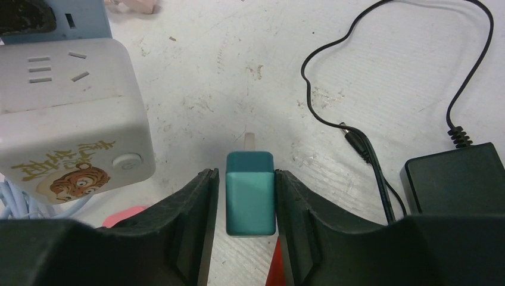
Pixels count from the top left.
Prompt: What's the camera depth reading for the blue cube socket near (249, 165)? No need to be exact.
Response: Roughly 0.13 m.

